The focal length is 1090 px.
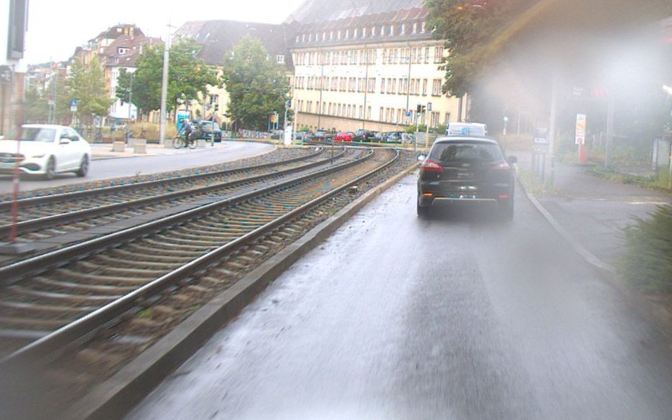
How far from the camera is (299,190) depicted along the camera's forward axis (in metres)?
27.3

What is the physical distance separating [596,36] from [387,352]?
120ft

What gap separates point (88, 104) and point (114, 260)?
69677mm

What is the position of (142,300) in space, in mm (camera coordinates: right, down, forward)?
(-1636, 725, 9677)

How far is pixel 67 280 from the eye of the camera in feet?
37.7

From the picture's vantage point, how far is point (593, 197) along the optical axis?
25194 millimetres

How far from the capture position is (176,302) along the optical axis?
993cm

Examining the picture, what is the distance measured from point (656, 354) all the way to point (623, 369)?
1.54ft

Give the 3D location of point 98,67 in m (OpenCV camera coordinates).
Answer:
(-17.06, -9.93, 81.15)

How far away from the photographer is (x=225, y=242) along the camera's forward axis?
15588 millimetres

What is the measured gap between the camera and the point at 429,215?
1938 cm

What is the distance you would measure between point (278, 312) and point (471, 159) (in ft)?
33.5

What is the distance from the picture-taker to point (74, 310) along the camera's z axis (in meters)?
9.79

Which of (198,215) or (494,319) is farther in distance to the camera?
(198,215)

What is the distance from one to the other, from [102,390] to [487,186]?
44.5ft

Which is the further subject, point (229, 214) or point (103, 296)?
point (229, 214)

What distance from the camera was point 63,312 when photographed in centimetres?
969

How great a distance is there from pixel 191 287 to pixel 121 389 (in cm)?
486

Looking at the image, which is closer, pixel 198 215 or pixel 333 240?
pixel 333 240

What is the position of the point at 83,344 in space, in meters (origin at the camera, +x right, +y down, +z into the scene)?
(-1.73, 0.88, 7.91)

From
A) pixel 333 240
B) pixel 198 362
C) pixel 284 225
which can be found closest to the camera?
pixel 198 362

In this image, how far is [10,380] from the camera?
6745 mm

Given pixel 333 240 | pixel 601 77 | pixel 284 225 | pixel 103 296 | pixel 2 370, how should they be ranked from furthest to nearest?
1. pixel 601 77
2. pixel 284 225
3. pixel 333 240
4. pixel 103 296
5. pixel 2 370
